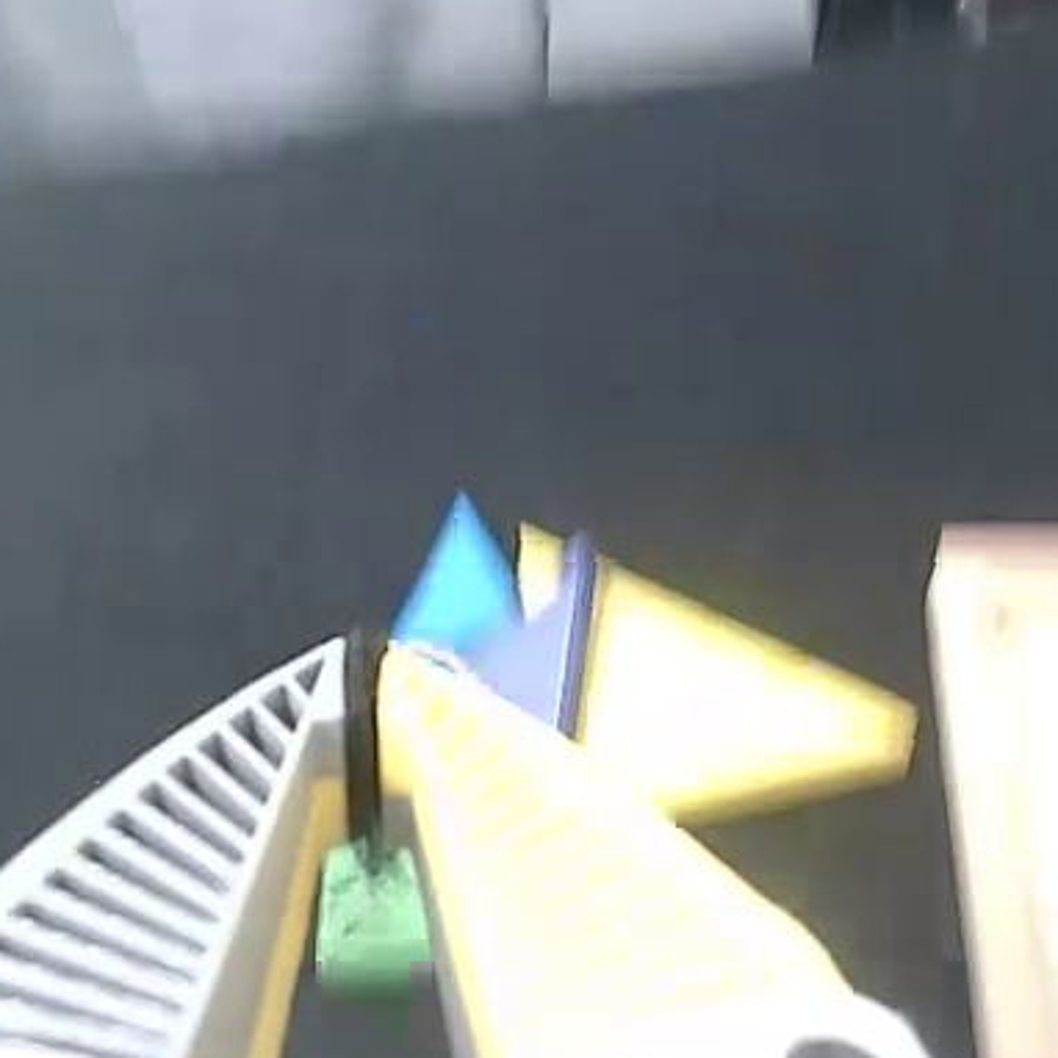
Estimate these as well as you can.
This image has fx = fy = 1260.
Does nudging the yellow triangle near (721, 721) toward the left edge of the picture mean closing in on the blue triangle near (463, 596) sideways? Return JSON.
Answer:
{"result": "yes"}
Suppose something hits the blue triangle near (463, 596) on the side next to the yellow triangle near (721, 721). Does the blue triangle near (463, 596) move left or right in the image? Return JSON.
Answer:
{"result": "left"}
